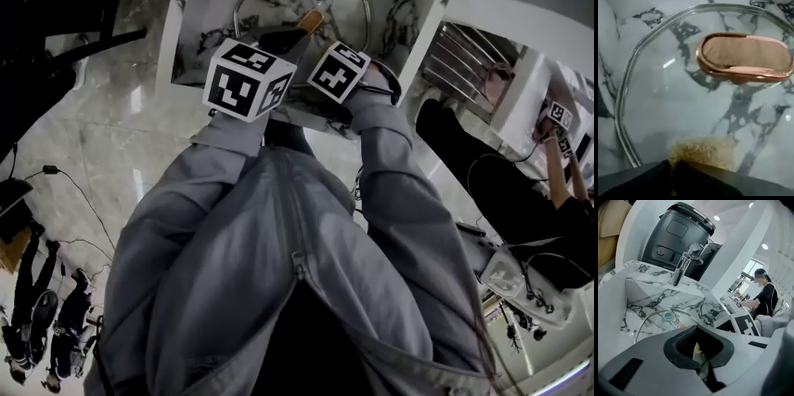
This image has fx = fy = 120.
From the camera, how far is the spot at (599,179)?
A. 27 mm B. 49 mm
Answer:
B.
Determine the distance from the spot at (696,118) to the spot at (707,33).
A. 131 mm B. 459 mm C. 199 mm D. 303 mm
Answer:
A.
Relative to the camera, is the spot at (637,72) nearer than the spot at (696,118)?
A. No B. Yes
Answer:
A.
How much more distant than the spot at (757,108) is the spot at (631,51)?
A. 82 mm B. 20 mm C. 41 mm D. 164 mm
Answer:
C.
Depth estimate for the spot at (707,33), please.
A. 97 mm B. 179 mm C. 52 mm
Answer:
B.
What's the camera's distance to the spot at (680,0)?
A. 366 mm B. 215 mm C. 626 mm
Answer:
B.
